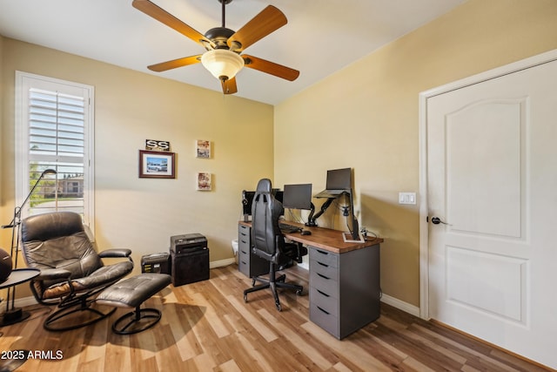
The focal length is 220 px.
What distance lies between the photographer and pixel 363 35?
229cm

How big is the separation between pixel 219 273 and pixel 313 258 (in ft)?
6.02

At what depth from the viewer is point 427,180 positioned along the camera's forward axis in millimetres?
2131

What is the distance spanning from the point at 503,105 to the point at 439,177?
68 cm

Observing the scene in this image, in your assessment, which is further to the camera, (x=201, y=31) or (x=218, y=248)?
(x=218, y=248)

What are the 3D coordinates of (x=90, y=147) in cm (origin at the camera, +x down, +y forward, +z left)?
(-47, 272, 231)

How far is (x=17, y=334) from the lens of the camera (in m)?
1.92

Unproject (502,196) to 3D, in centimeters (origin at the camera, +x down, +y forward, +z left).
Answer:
(8, 174, -176)

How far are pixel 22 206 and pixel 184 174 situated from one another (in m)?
1.66

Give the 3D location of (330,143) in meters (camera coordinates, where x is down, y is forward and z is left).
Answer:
(-0.60, 3.13, -0.73)

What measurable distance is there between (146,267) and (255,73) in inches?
115

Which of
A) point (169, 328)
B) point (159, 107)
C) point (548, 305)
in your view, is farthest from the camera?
point (159, 107)

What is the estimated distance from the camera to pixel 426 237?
2.13 metres

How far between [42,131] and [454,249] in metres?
4.41

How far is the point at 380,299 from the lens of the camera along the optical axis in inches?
96.4

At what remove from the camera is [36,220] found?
225 cm

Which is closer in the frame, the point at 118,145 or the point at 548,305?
the point at 548,305

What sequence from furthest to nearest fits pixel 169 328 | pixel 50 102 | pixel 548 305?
pixel 50 102, pixel 169 328, pixel 548 305

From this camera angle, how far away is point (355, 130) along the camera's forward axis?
2789 millimetres

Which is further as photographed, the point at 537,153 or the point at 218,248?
the point at 218,248

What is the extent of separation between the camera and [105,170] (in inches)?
110

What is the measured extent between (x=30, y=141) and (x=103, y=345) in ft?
7.51

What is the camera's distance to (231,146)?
12.5 feet
